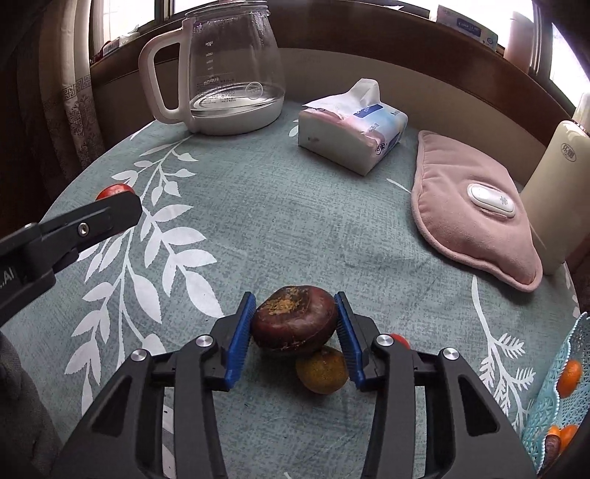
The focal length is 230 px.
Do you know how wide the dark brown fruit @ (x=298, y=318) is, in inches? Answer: 1.6 in
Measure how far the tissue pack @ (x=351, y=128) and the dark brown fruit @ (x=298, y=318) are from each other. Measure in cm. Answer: 18.0 cm
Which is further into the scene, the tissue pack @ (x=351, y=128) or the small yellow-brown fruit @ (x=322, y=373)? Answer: the tissue pack
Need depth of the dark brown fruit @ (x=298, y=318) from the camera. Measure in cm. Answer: 9.5 cm
